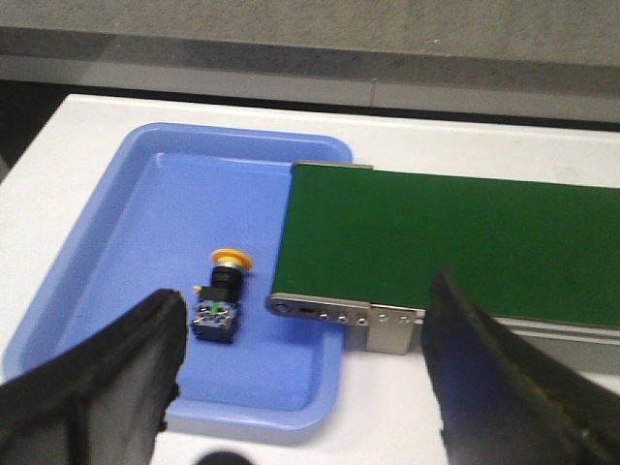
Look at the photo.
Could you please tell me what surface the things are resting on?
A white tabletop
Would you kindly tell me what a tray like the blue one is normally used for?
It is normally used for holding or carrying items.
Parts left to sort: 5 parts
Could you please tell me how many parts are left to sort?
There are 5 parts left to sort.
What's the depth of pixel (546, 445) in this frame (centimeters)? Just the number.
7
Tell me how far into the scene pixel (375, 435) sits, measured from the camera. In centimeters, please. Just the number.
36
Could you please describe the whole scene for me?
A blue tray sits on a white surface, holding a small black part with an orange top. A flat green panel with metal edges overlaps the tray's right side and extends out of view. Dark, blurry gripper fingers are visible in the foreground.
